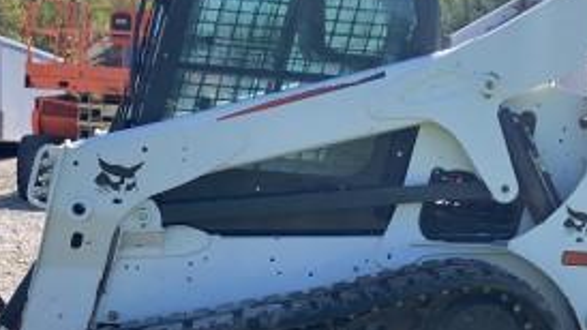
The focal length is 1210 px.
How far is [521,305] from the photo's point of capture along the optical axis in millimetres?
4945

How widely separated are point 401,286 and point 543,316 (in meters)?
0.61

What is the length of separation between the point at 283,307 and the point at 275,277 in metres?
0.35

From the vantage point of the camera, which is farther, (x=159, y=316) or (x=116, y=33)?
(x=116, y=33)

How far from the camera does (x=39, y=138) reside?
56.4ft

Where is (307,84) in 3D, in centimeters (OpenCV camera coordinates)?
(6, -35, 541)

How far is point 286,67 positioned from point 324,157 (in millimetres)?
483

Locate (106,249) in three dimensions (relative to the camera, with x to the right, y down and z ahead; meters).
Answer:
(-0.80, 0.36, 5.20)

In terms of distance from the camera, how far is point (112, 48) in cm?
2133

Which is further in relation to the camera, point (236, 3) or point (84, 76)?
point (84, 76)

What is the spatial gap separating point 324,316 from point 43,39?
27558 mm

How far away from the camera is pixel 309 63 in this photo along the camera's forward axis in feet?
18.2

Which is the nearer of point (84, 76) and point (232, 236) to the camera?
point (232, 236)

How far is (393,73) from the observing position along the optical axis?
5215 mm

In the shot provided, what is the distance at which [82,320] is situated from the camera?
205 inches

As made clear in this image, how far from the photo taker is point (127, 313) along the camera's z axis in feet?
17.2

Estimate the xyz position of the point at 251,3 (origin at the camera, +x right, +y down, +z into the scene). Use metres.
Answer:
(-0.19, -0.73, 5.57)

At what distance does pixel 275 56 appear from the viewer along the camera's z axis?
5.56 m

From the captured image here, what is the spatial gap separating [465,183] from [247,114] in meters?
1.01

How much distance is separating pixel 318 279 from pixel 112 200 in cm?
95

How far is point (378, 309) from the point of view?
4966 mm
